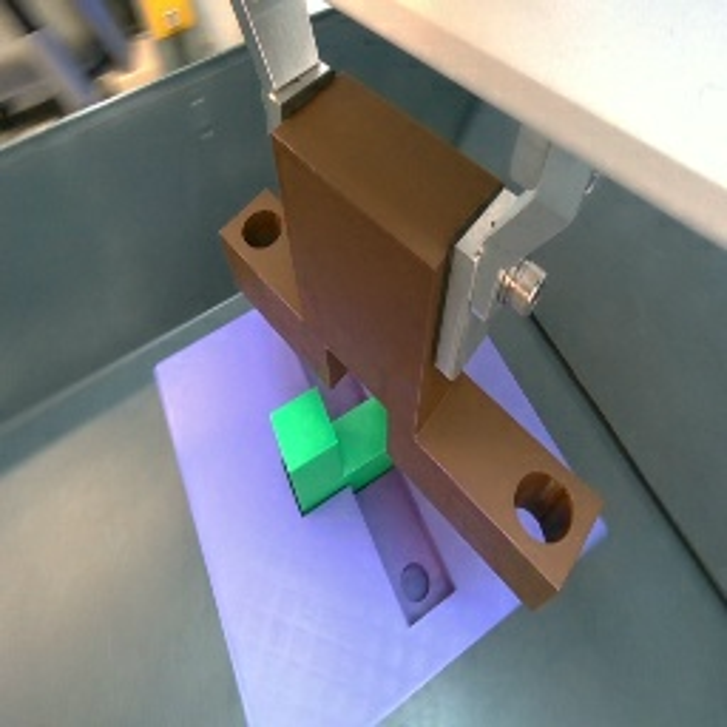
How much distance separates the camera from the spot at pixel (433,398)?
Answer: approximately 6.3 inches
Check which of the spot at pixel (398,69) and the spot at pixel (586,137) is farther from the camera.
Answer: the spot at pixel (398,69)
What's the straight distance from the spot at pixel (433,398) over to the spot at pixel (558,259)?
Answer: approximately 10.7 inches
What's the z-distance of the spot at pixel (129,506) from the camera?
Answer: approximately 13.5 inches
